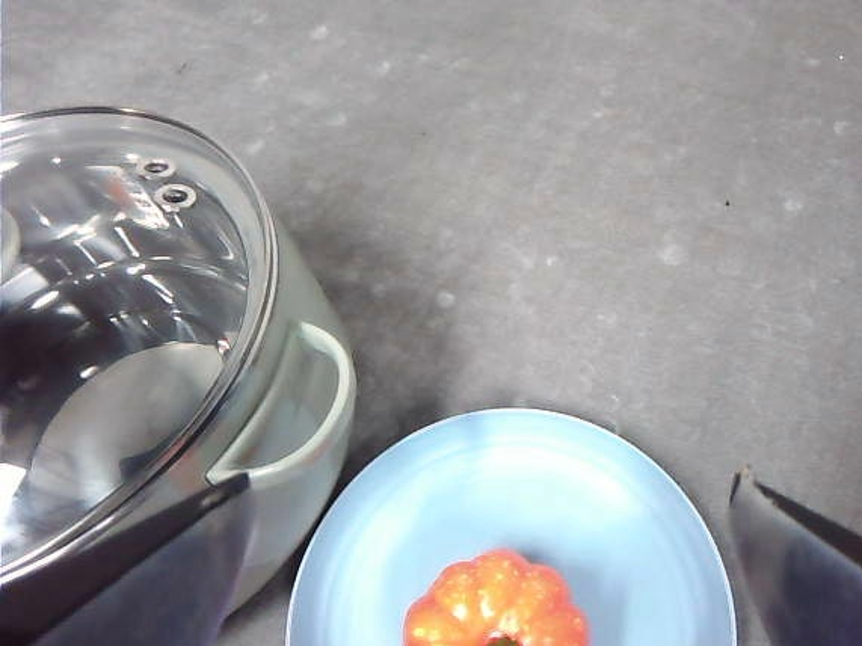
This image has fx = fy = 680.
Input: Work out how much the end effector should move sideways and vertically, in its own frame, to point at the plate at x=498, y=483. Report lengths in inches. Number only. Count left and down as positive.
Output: -0.1, +4.7
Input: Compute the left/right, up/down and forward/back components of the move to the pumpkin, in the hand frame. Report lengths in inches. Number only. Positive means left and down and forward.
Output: +0.0, +4.7, +4.1
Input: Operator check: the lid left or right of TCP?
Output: left
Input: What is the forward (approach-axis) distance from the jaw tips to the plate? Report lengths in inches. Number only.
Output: 7.7
